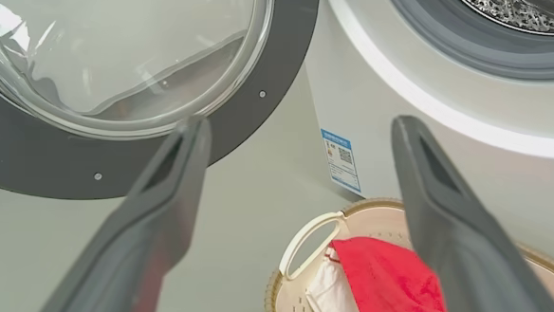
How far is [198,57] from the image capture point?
0.453 meters

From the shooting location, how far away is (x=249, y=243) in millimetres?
814

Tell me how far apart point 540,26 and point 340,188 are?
472 millimetres

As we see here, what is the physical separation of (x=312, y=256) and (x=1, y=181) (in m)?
0.348

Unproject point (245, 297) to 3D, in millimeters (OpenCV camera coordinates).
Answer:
(-49, 214, 722)

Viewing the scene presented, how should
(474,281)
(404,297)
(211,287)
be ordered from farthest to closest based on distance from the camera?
(211,287), (404,297), (474,281)

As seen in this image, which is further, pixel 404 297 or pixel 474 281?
pixel 404 297

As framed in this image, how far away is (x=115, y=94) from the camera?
424 millimetres

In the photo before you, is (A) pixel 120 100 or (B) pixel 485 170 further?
(B) pixel 485 170

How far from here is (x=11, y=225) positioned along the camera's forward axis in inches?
38.52

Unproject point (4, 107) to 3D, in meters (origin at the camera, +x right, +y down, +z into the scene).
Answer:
(-0.255, -0.045, 0.429)

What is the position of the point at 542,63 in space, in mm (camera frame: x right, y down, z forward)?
(260, -92, 444)

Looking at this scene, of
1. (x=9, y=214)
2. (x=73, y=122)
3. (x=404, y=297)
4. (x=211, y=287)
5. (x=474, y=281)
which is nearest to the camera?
(x=474, y=281)

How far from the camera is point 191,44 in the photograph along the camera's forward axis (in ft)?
1.466

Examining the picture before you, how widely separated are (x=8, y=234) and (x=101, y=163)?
1.969 feet

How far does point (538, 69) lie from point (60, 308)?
1.613ft

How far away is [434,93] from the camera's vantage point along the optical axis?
22.06 inches

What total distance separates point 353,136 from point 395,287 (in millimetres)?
263

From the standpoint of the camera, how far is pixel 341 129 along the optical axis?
2.358 feet

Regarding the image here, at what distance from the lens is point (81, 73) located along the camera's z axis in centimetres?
40.8

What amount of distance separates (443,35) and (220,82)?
259 mm

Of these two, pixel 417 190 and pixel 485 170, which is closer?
pixel 417 190

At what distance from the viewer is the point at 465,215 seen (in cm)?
8.5
